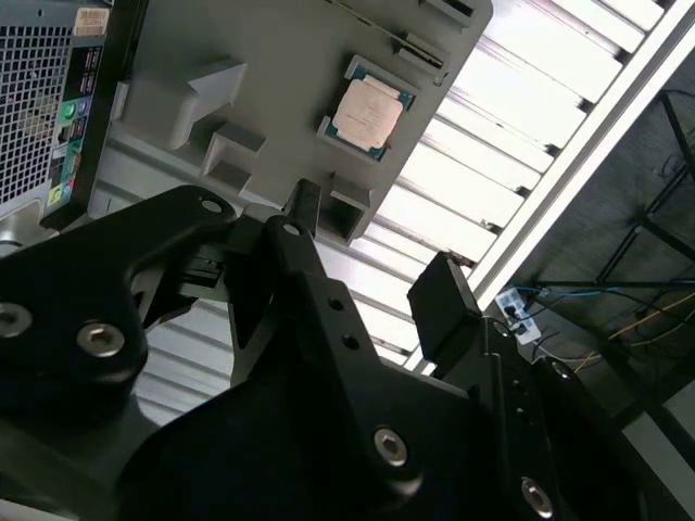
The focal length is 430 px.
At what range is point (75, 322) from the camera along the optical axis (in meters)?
0.062

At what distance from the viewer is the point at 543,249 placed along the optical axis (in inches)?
51.35

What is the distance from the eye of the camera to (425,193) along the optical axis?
0.368 metres

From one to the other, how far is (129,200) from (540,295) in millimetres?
1267

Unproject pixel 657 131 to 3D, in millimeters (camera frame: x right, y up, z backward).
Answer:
(836, 339, -1140)

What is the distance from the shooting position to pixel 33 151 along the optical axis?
27.4 cm

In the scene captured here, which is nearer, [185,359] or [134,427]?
[134,427]

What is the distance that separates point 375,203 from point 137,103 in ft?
0.691

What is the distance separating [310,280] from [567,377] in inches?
2.79

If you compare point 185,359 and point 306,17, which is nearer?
point 306,17

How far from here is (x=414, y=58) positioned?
0.952 ft

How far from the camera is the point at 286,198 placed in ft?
1.196

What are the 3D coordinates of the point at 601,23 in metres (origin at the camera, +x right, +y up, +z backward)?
(0.185, 0.170, -0.308)

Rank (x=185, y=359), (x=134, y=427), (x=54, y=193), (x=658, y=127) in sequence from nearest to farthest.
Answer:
(x=134, y=427) < (x=54, y=193) < (x=185, y=359) < (x=658, y=127)

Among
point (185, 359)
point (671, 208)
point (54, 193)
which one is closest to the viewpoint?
point (54, 193)

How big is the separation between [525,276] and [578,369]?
1.323 ft

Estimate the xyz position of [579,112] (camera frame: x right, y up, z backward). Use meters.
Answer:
(0.184, 0.115, -0.336)

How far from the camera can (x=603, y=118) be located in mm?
336

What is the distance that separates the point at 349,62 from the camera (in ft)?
1.030

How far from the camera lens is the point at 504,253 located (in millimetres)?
396

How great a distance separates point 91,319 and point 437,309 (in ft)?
0.325

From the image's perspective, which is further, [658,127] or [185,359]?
[658,127]

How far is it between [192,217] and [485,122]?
30.1 centimetres
